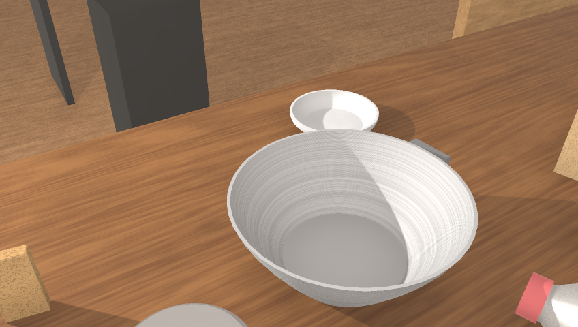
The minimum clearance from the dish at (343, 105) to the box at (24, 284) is 28.1 cm.
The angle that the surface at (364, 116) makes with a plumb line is 59°.
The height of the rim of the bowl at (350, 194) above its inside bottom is 6.1 cm.
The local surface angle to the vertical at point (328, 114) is 90°.
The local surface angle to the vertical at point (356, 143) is 26°.
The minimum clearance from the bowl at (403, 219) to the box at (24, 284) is 13.0 cm.
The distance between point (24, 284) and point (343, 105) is 37.9 cm.
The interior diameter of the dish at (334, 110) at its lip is 9.2 cm.
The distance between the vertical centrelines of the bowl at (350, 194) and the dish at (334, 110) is 20.2 cm.
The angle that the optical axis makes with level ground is 36°.
